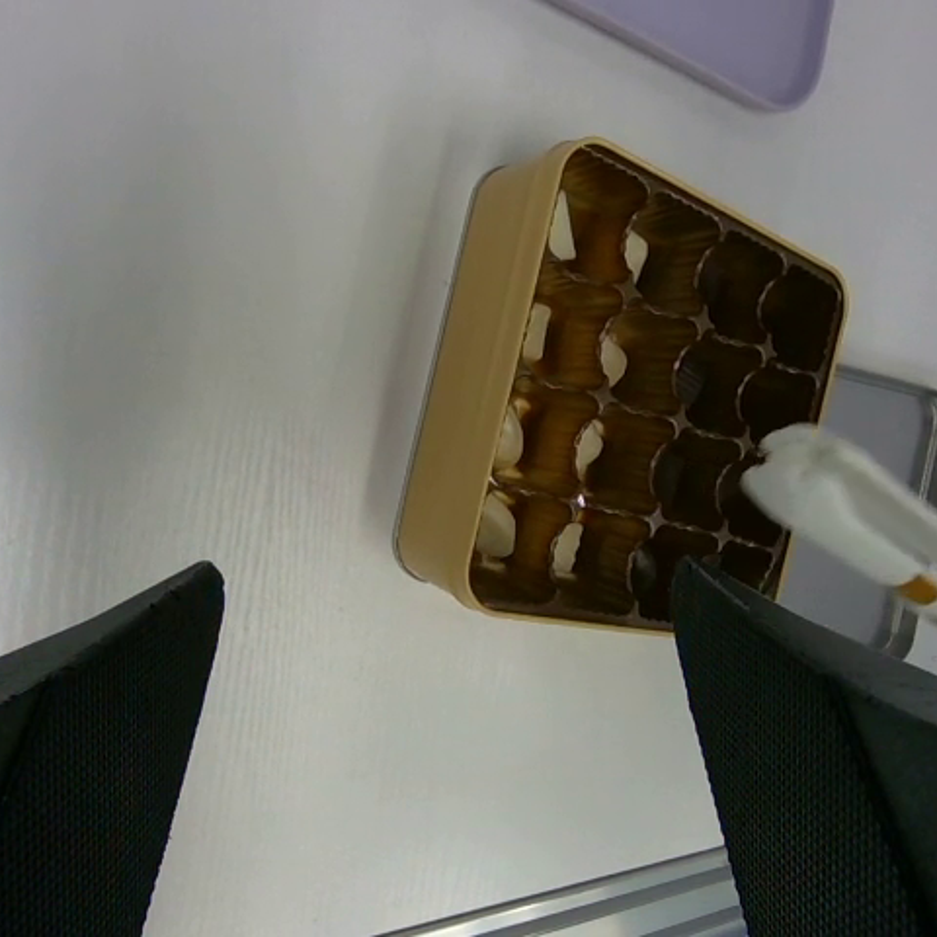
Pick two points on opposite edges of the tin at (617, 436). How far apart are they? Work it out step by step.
True size ≈ 18.1 cm
Edge pixels: (574, 624), (677, 183)
Size in pixels = √((677 − 574)² + (624 − 183)²) = 453 px
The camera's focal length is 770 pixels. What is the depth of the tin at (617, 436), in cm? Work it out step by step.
Depth = focal length × true size ÷ size in pixels = 770 × 18.1 ÷ 453 = 30.8 cm
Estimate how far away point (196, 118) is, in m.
0.260
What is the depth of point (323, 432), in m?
0.299
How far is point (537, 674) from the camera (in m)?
0.372
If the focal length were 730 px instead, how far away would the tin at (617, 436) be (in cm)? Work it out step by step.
Depth = focal length × true size ÷ size in pixels = 730 × 18.1 ÷ 453 = 29.2 cm
